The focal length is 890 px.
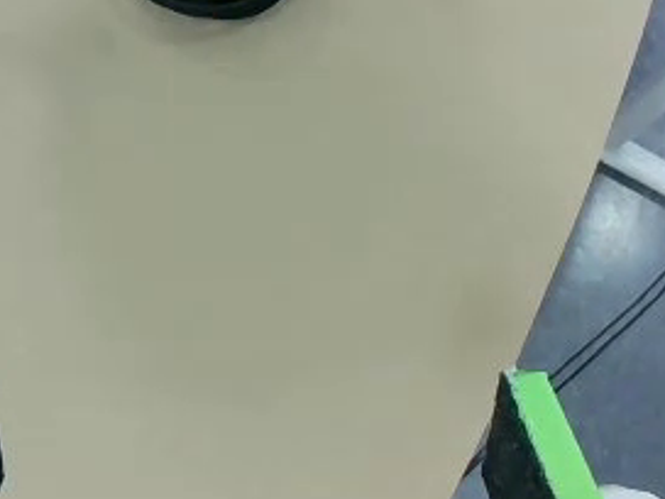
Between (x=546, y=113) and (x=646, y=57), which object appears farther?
(x=646, y=57)

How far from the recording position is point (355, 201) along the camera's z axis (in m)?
0.536

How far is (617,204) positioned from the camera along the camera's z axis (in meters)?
1.516

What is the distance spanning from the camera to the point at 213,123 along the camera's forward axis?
535 mm

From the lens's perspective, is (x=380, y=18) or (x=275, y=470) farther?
(x=380, y=18)

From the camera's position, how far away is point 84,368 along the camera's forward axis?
0.495 meters

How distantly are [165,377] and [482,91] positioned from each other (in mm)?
267

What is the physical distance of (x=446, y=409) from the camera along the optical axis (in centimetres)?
51.7

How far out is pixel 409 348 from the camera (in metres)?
0.522

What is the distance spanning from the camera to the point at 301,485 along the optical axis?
49.7 centimetres

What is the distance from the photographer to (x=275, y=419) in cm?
50.3

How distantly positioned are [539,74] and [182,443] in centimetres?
32.4

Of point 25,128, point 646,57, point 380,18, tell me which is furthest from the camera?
point 646,57

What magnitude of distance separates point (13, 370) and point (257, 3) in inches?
10.47

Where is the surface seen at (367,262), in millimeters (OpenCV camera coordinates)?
(21, 8, 529)

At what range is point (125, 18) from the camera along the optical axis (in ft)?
1.781

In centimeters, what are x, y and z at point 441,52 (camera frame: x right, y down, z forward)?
(7.2, -12.6, 56.5)

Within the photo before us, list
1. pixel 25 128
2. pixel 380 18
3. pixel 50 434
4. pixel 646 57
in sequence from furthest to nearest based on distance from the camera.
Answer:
pixel 646 57 → pixel 380 18 → pixel 25 128 → pixel 50 434

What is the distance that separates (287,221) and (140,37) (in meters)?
0.150

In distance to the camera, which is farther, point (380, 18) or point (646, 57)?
point (646, 57)

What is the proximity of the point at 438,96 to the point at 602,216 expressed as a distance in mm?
1033

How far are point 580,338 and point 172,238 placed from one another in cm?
108.7

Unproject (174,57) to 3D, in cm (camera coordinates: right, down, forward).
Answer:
(-9.8, -12.0, 54.1)
